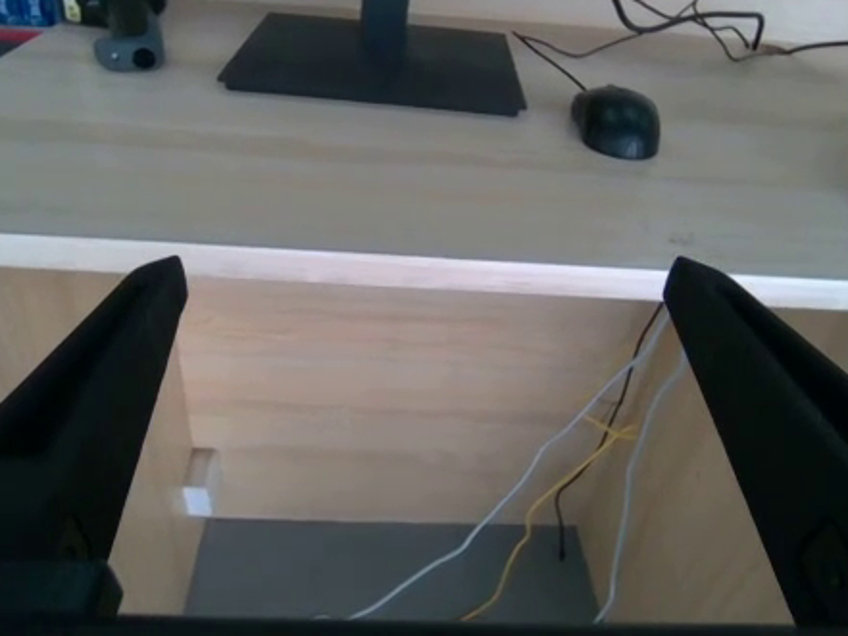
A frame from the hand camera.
Depth estimate for the mouse at 612,110, please. I need it in m. Answer: approx. 0.413 m
Check whether the width of the mouse at 612,110 is under 0.083 m. True or false? Answer: true
